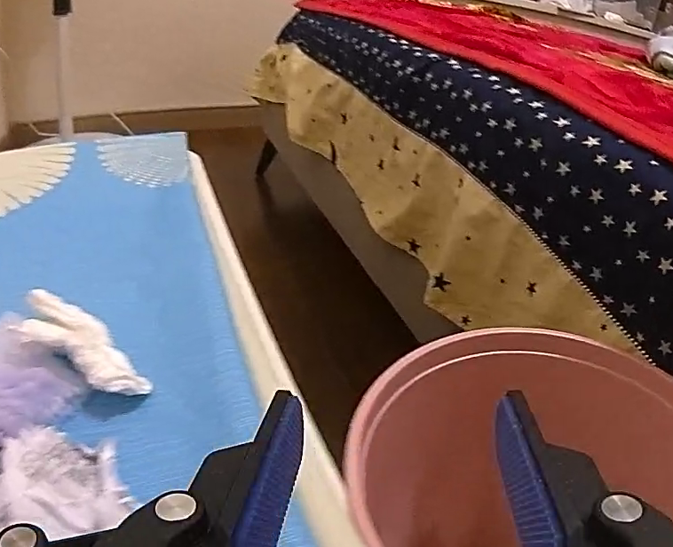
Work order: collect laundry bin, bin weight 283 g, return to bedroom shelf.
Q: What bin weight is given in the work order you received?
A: 283 g
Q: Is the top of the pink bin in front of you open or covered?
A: The top of the pink bin is open.
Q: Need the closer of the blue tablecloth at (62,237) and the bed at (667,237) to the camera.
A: bed
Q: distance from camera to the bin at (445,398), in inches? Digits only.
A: 13.8
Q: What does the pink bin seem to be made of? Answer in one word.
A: Plastic
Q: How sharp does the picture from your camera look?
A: Slightly soft and grainy
